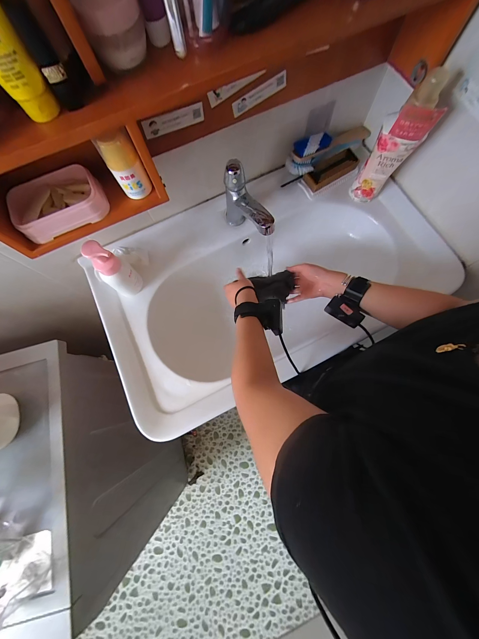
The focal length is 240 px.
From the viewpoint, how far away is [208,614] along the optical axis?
3.426 feet

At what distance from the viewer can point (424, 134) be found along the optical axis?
1.407 ft

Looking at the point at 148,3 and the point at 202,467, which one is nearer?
the point at 148,3

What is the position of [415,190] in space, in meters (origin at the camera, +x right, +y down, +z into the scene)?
(0.395, -0.289, 0.530)

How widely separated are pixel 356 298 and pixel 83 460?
73.9 centimetres

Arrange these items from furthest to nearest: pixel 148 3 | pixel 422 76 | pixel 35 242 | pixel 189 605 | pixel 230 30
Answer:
1. pixel 189 605
2. pixel 422 76
3. pixel 35 242
4. pixel 230 30
5. pixel 148 3

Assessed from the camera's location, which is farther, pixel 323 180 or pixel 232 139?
pixel 323 180

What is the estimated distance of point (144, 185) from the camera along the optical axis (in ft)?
1.23

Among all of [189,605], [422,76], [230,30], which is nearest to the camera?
[230,30]

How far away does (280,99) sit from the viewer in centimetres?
44.8

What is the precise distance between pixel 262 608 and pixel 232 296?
1.42 m

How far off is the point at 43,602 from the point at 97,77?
33.50 inches

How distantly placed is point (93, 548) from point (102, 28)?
867 mm

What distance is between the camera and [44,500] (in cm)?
50.6

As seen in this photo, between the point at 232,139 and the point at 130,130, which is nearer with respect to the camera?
the point at 130,130

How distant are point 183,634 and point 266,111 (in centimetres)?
187.3

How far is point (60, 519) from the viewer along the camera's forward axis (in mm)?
494

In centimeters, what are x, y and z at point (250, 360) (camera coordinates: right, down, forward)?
(1.7, 6.4, 36.6)

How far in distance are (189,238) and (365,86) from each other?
0.51 m

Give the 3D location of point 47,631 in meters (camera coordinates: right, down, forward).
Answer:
(-0.356, 0.578, 0.438)

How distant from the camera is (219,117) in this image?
16.74 inches

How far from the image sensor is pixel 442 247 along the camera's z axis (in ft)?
1.77

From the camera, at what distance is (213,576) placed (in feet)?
3.56
